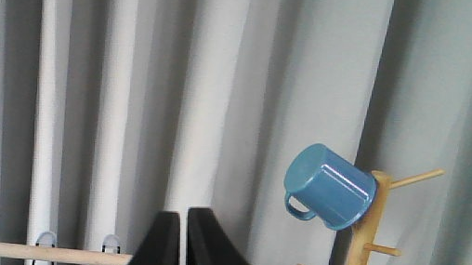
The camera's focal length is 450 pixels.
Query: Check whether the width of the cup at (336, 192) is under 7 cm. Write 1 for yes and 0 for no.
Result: 0
